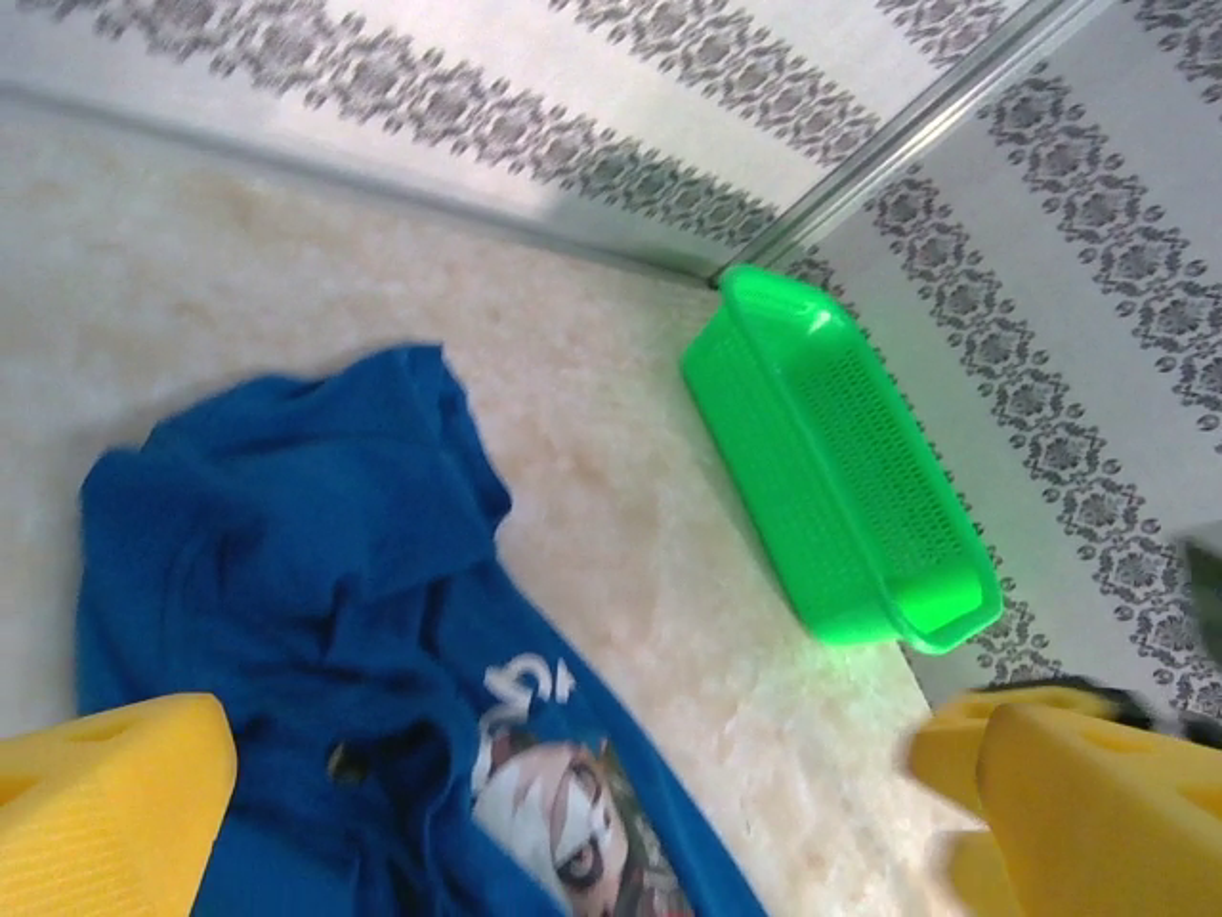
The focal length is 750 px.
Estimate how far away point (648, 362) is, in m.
0.69
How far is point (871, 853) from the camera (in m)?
0.56
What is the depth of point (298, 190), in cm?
50.6
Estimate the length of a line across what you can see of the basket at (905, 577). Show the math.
Physical span: about 35.6 cm
Edge pixels: (735, 270), (926, 651)
Span in the image = sqrt((926 - 735)^2 + (651 - 270)^2) = 426 px
